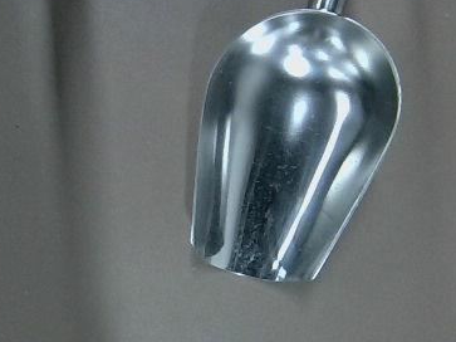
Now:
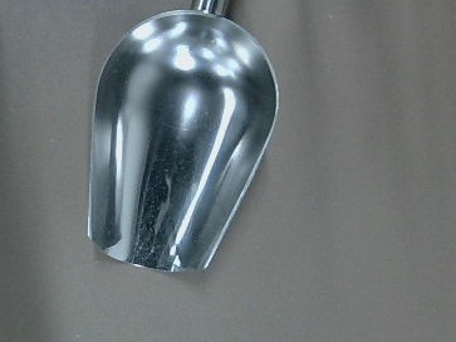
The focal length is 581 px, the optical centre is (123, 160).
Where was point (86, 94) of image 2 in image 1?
[185, 95]
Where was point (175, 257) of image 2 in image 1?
[280, 267]
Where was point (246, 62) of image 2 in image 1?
[364, 64]
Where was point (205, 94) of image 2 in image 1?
[315, 98]
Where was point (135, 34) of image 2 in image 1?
[246, 35]
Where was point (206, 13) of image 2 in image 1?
[325, 12]
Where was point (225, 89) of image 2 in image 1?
[338, 93]
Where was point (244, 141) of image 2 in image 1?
[358, 148]
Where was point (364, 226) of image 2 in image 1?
out of view
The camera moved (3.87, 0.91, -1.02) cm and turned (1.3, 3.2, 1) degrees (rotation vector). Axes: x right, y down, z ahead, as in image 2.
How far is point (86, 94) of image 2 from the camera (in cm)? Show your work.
Match in image 1: (185, 95)
Lens distortion: small
Without the rotation = (185, 95) rotated by (-1.3, -3.2, -1) degrees = (151, 108)
Parallax in x = 151 - 86 = 65 px
Pixels from centre = 151 - 123 = 28 px
Depth = (focal length × move right - pixels from centre × move ahead) / parallax = (581 × 3.87 - 28 × (-1.02)) / 65 = (2248.47 - (-28.56)) / 65 = 2277.03 / 65 = 35.0 cm
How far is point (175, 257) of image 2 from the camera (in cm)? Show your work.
Match in image 1: (280, 267)
Lens distortion: small
Without the rotation = (280, 267) rotated by (-1.3, -3.2, -1) degrees = (248, 277)
Parallax in x = 248 - 175 = 73 px
Pixels from centre = 248 - 123 = 125 px
Depth = (focal length × move right - pixels from centre × move ahead) / parallax = (581 × 3.87 - 125 × (-1.02)) / 73 = (2248.47 - (-127.5)) / 73 = 2375.97 / 73 = 32.5 cm
